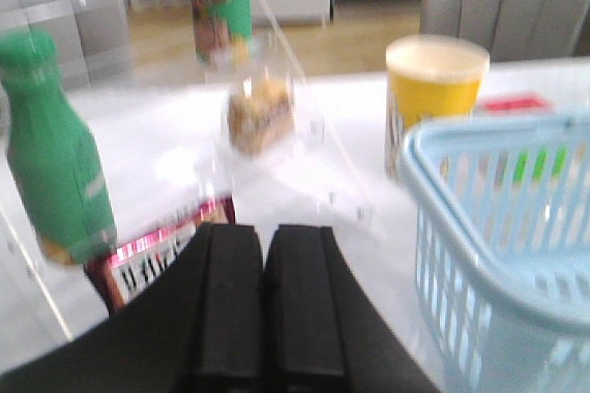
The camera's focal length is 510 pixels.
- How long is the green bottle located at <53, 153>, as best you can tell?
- 19.6 centimeters
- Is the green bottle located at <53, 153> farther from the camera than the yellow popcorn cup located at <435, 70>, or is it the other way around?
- the yellow popcorn cup
